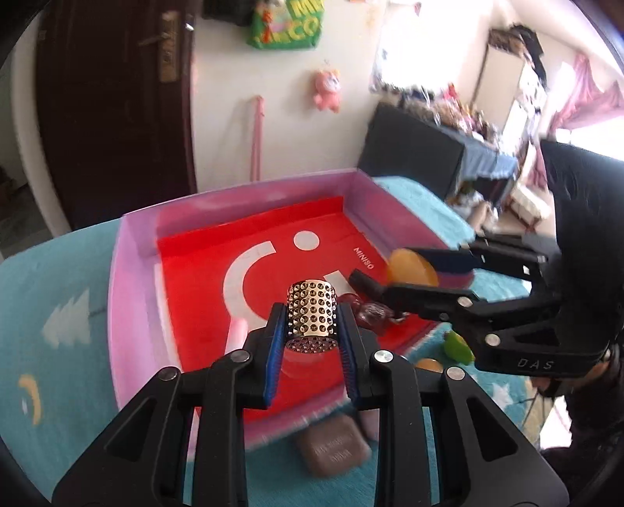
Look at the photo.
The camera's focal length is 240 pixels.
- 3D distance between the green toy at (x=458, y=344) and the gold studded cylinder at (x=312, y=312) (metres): 0.179
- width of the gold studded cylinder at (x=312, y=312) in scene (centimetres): 2.2
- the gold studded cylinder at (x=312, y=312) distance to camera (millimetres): 107
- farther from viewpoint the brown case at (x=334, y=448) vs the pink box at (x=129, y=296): pink box
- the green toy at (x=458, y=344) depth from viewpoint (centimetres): 18.9
